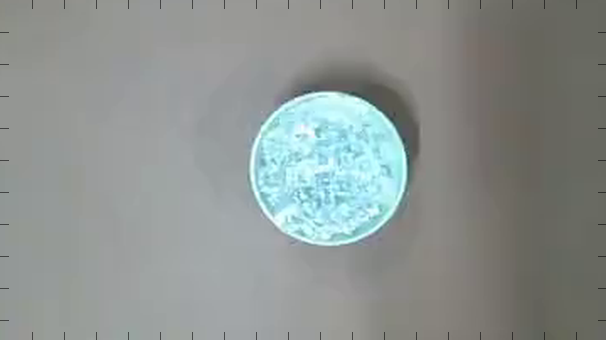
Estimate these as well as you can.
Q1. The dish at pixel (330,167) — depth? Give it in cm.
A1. 58.2

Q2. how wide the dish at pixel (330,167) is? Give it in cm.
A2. 13.8

